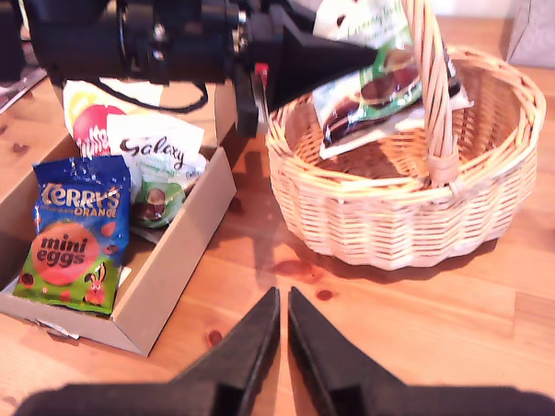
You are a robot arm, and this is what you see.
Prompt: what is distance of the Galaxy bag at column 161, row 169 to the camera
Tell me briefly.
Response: I'd say 16.4 inches.

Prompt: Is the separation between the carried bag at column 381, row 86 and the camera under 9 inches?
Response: no

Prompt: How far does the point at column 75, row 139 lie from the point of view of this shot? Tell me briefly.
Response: Around 18.0 inches.

